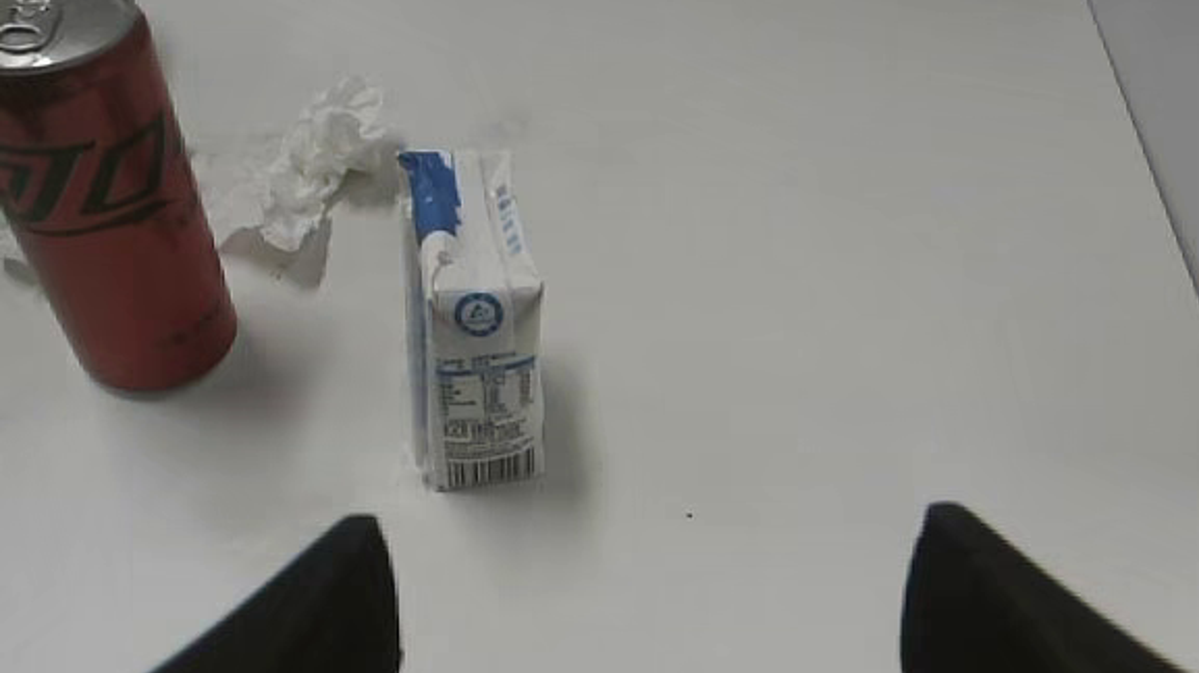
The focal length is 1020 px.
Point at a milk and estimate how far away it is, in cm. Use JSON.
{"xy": [481, 335], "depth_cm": 29.6}
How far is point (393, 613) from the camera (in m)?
0.12
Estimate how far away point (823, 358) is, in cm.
42.3
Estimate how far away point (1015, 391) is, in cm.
42.4
